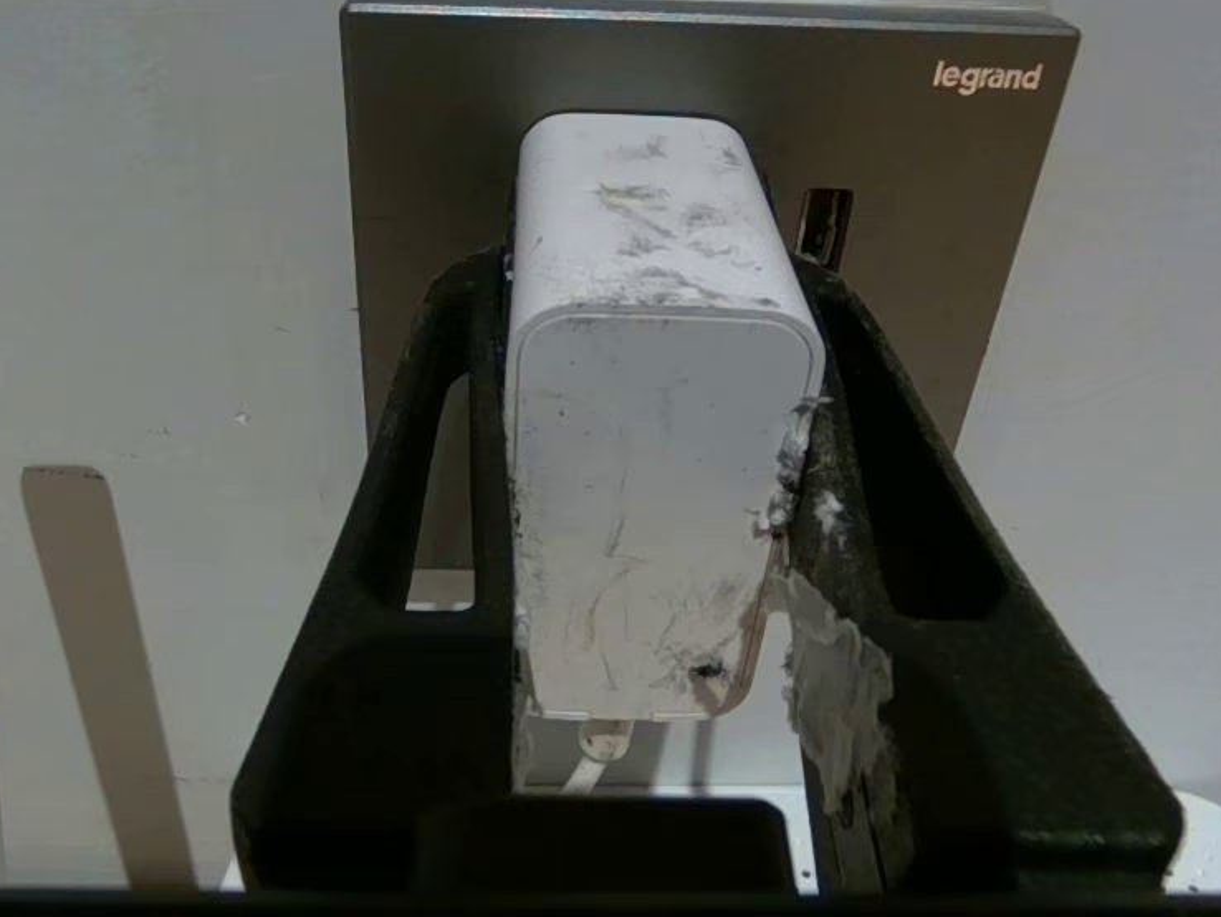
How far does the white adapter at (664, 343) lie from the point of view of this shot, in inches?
3.8 inches from the camera.

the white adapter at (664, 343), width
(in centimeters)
2.8 centimeters

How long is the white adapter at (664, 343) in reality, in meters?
Around 0.069 meters, longest side.

